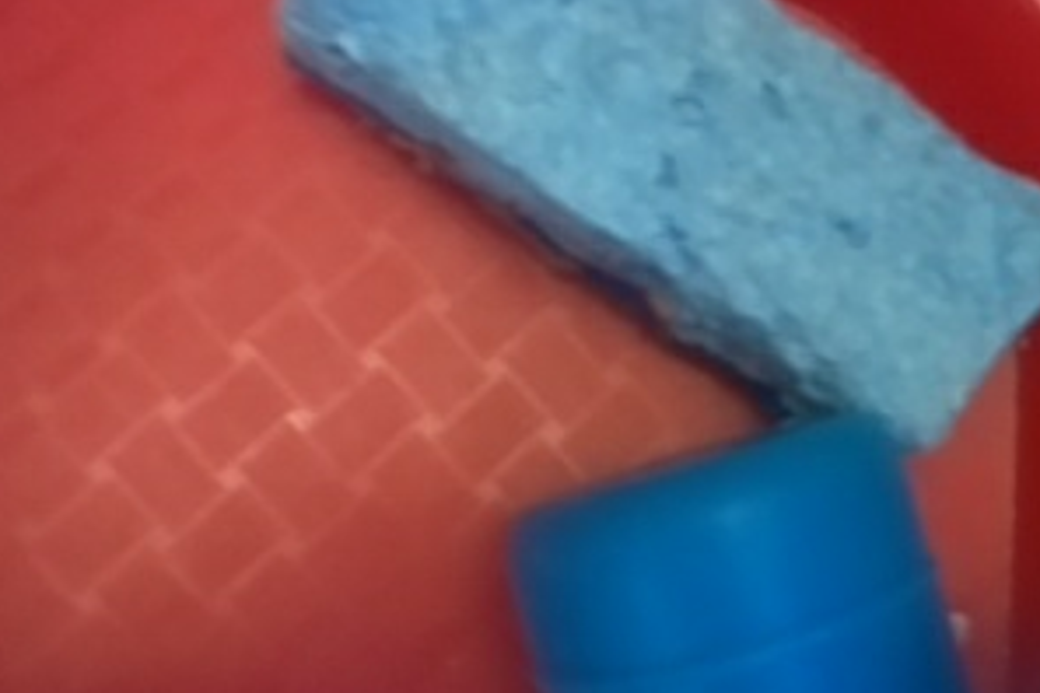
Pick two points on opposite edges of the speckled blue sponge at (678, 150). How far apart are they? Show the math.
Actual span ≈ 2.6 cm
Endpoints: (599, 267), (777, 7)
Span in the image = √((777 − 599)² + (267 − 7)²) = 315 px
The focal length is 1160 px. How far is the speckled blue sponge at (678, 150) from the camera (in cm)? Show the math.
Distance = focal length × actual span ÷ span in the image = 1160 × 2.6 ÷ 315 = 9.6 cm
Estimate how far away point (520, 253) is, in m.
0.112
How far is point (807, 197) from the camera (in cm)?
9.5
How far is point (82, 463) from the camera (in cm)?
10.2
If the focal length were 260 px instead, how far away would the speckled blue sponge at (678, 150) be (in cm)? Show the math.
Distance = focal length × actual span ÷ span in the image = 260 × 2.6 ÷ 315 = 2.1 cm
